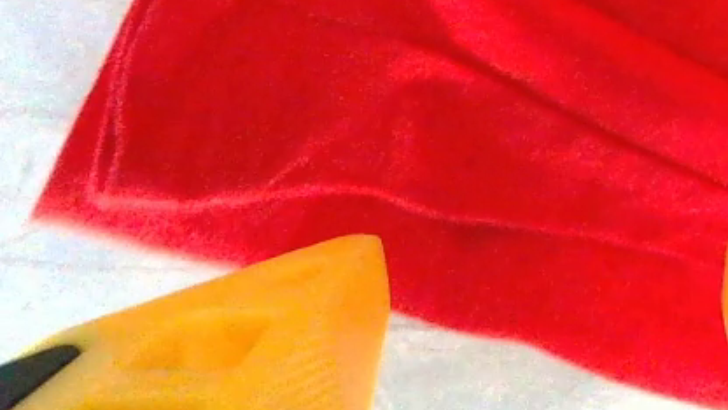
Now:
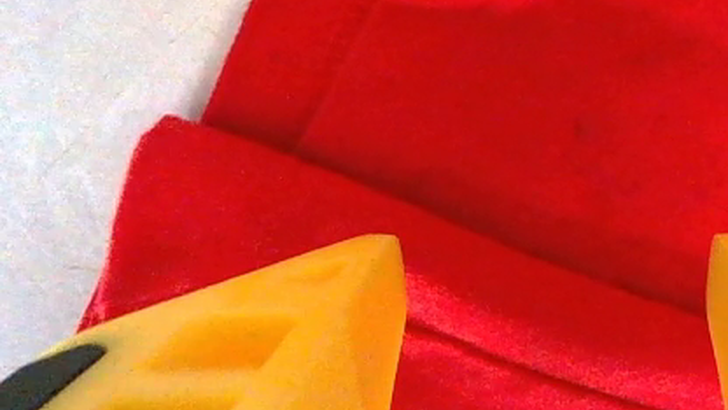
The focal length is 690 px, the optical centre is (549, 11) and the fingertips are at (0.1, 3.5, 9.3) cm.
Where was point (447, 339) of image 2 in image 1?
[500, 77]
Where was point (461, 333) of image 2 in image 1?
[515, 73]
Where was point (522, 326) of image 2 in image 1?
[577, 69]
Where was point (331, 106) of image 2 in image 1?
out of view
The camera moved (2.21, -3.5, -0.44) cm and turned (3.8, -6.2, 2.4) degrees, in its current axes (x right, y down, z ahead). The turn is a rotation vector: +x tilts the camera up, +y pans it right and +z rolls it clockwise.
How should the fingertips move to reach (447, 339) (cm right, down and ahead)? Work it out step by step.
In image 1: (500, 77)
Lens distortion: small
With the camera's turn undone = (500, 77) rotated by (-3.8, 6.2, -2.4) degrees = (578, 124)
Parallax in y = 124 − 339 = -215 px
Pixels from centre = 124 − 11 = 113 px
Depth = (focal length × move down − pixels from centre × move ahead) ÷ parallax = (690 × (-3.5) − 113 × (-0.44)) ÷ (-215) = (-2415 − (-49.72)) ÷ (-215) = -2365.28 ÷ (-215) = 11.0 cm
Right of the camera = (x − centre x) × depth ÷ focal length = (447 − 549) × 11.0 ÷ 690 = -1.6 cm
Down from the camera = (y − centre y) × depth ÷ focal length = (339 − 11) × 11.0 ÷ 690 = 5.2 cm
From the fingertips = (right, down, depth) − fingertips = (-1.6, 5.2, 11.0) − (0.1, 3.5, 9.3) = (-1.7, 1.7, 1.7) cm
Would the fingertips close on that exact spot? no
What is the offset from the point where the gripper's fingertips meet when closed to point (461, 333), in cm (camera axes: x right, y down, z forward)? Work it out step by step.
In image 1: (515, 73)
Lens distortion: small
With the camera's turn undone = (515, 73) rotated by (-3.8, 6.2, -2.4) degrees = (593, 119)
Parallax in y = 119 − 333 = -214 px
Pixels from centre = 119 − 11 = 108 px
Depth = (focal length × move down − pixels from centre × move ahead) ÷ parallax = (690 × (-3.5) − 108 × (-0.44)) ÷ (-214) = (-2415 − (-47.52)) ÷ (-214) = -2367.48 ÷ (-214) = 11.1 cm
Right of the camera = (x − centre x) × depth ÷ focal length = (461 − 549) × 11.1 ÷ 690 = -1.4 cm
Down from the camera = (y − centre y) × depth ÷ focal length = (333 − 11) × 11.1 ÷ 690 = 5.2 cm
From the fingertips = (right, down, depth) − fingertips = (-1.4, 5.2, 11.1) − (0.1, 3.5, 9.3) = (-1.5, 1.7, 1.8) cm
Would the fingertips close on that exact spot? no
